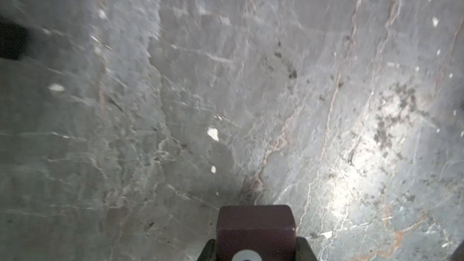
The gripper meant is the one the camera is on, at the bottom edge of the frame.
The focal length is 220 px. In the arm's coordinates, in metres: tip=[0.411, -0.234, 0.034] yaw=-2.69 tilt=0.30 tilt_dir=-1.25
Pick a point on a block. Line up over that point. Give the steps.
Block: pixel (254, 230)
Going straight down, the gripper lands at: (257, 253)
Error right in the image ~ -0.002 m
Error up in the image ~ 0.017 m
Image right, in the arm's axes = (cos(yaw), sin(yaw)) = (cos(-2.69), sin(-2.69)) = (-0.900, -0.436)
Image up, in the arm's axes = (-sin(yaw), cos(yaw)) = (0.436, -0.900)
Move = error right * image right + error up * image up = -0.002 * (-0.900, -0.436) + 0.017 * (0.436, -0.900) = (0.009, -0.014) m
Target = tip + move = (0.411, -0.234) + (0.009, -0.014) = (0.420, -0.248) m
Distance to move = sqrt(0.009**2 + (-0.014)**2) = 0.017 m
Lined up before moving (within 0.02 m)? 0.017 < 0.02, so yes
